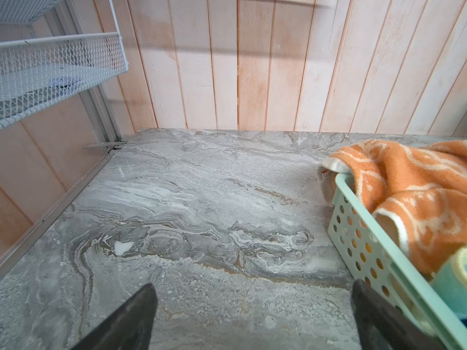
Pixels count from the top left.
If this photo were rotated 90 degrees counterclockwise, would the basket at [376, 263] end up nearer the bottom or top?

top

If the towel at [443, 192] were slid sideways to the farther side edge of the photo, which edge would it reach, left or right?

left

